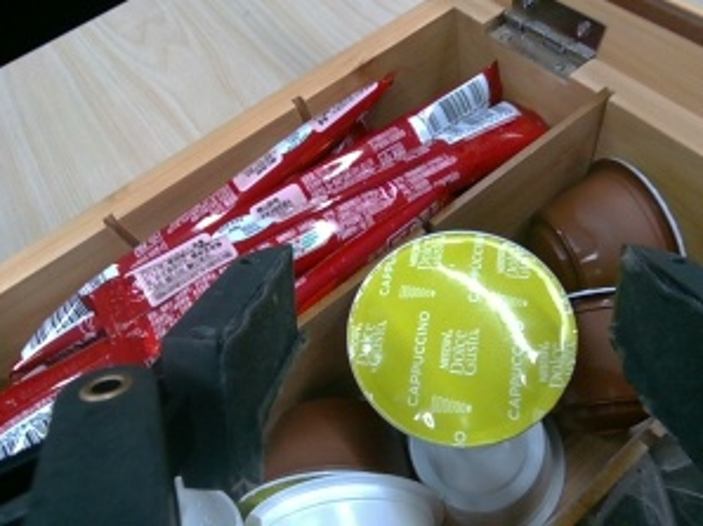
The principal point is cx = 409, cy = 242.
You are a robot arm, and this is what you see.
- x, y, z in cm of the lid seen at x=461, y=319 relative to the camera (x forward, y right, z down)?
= (11.9, 1.2, 1.8)
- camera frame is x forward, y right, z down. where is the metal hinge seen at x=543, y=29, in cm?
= (17.3, 4.5, -7.2)
